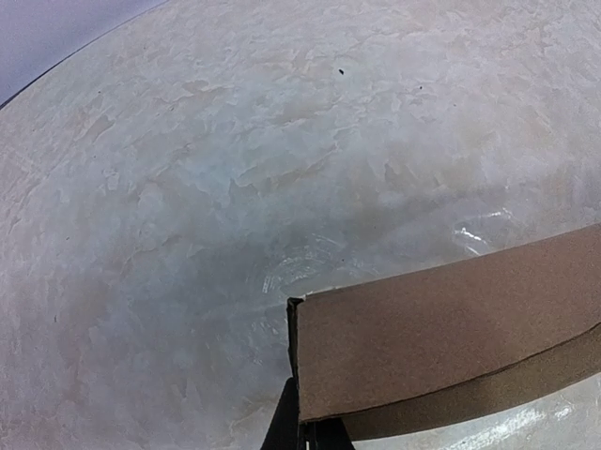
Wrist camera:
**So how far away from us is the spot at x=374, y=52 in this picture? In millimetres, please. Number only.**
256

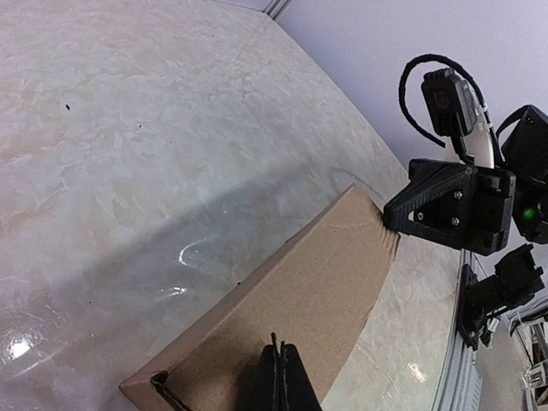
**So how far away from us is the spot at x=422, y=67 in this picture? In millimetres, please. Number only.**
543

